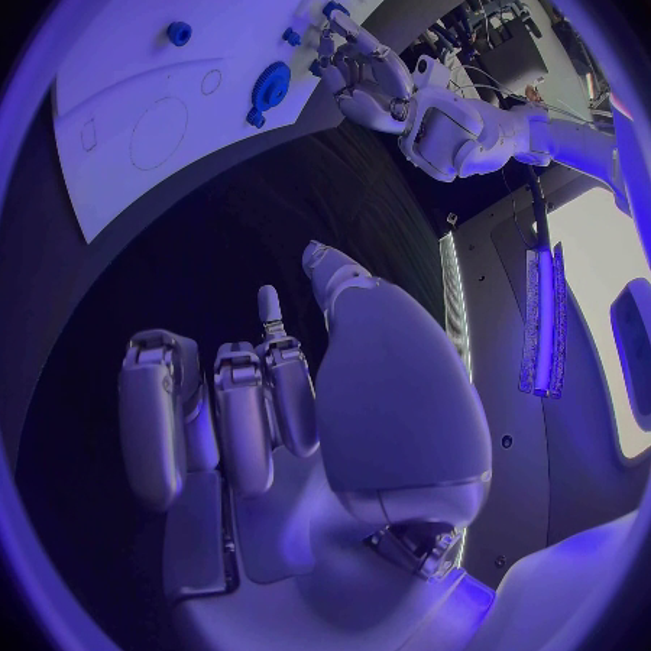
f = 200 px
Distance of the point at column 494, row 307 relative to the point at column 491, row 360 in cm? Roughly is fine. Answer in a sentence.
They're about 48 cm apart.
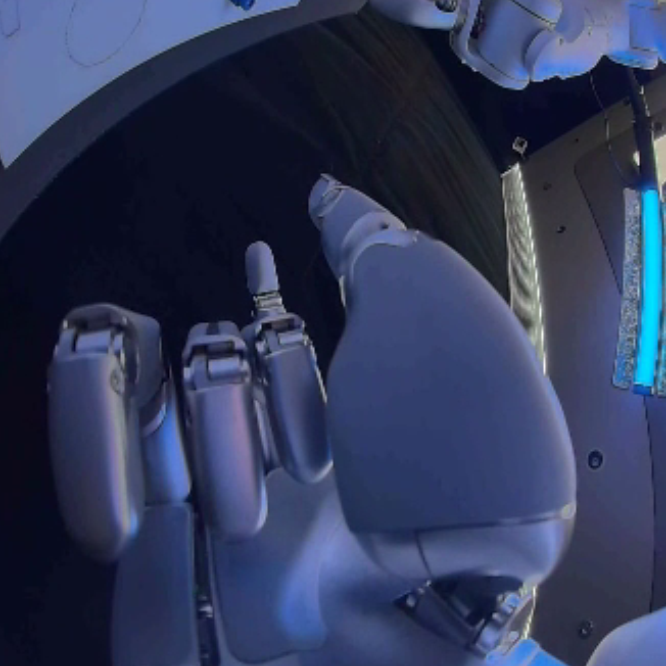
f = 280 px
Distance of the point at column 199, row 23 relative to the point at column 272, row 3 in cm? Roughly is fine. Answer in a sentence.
They're about 13 cm apart.
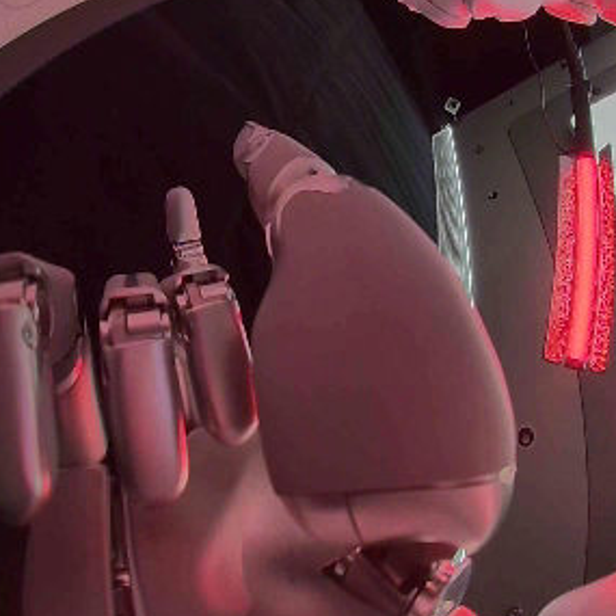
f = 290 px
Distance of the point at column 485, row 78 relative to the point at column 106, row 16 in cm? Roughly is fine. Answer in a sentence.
They're about 328 cm apart.
